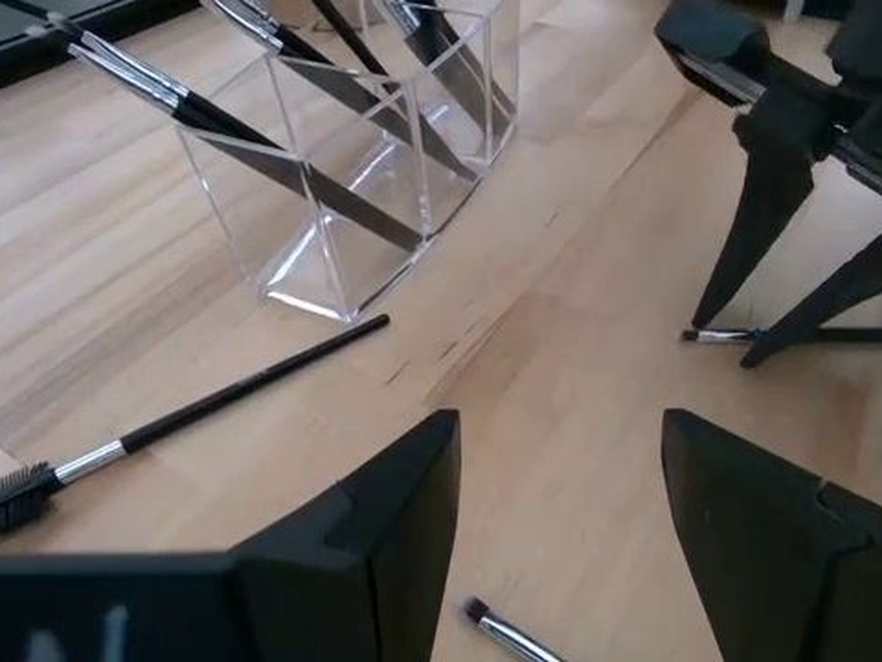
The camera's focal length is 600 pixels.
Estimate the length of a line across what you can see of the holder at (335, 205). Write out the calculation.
True size ≈ 17.0 cm
Edge pixels: (222, 228), (515, 91)
Size in the image = √((515 − 222)² + (228 − 91)²) = 323 px
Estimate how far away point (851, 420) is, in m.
0.22
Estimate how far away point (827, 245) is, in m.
0.28
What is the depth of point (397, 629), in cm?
6.9
